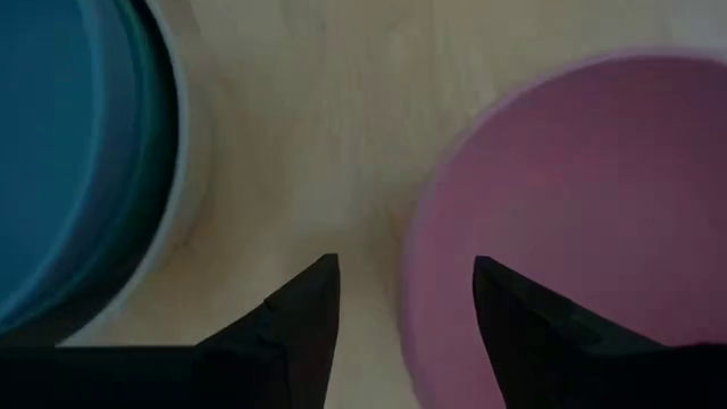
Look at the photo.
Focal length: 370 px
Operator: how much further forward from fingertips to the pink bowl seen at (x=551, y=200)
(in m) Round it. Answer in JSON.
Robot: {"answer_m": 0.06}
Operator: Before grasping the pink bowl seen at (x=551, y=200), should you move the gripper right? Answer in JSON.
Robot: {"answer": true}
